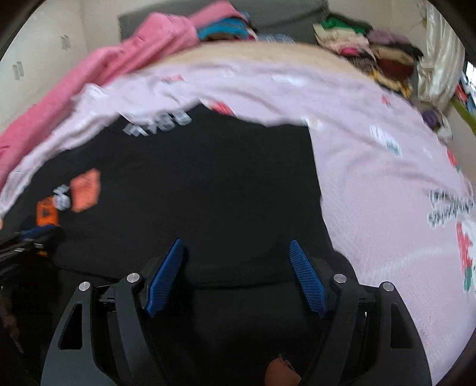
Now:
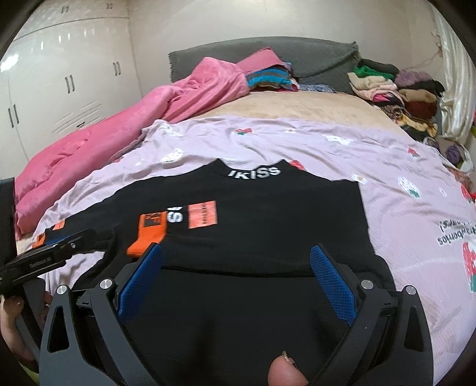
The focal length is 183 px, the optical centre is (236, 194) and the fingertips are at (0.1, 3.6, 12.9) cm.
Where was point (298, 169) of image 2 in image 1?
[220, 113]
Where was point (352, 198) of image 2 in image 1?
[302, 151]
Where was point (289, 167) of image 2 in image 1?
[207, 112]
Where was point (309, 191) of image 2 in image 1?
[235, 143]
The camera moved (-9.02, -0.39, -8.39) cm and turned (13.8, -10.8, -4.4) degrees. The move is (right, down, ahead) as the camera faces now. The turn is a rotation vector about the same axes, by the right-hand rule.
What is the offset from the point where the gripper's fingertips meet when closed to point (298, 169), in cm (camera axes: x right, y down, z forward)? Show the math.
Same point in image 1: (220, 113)
Lens distortion: too large to triangulate
Depth by eye ≈ 33.1 cm
Right of the camera ≈ 11.9 cm
Down from the camera ≈ -4.9 cm
Offset = (right, down, depth) − fingertips = (11.9, -4.9, 33.1) − (0.1, 3.6, 12.9) = (11.8, -8.5, 20.2) cm
Between the fingers? no
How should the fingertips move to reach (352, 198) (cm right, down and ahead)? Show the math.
Same point in image 1: (302, 151)
Lens distortion: too large to triangulate
Depth by eye ≈ 25.4 cm
Right of the camera ≈ 19.0 cm
Down from the camera ≈ 0.5 cm
Offset = (right, down, depth) − fingertips = (19.0, 0.5, 25.4) − (0.1, 3.6, 12.9) = (18.9, -3.1, 12.5) cm
Between the fingers? no
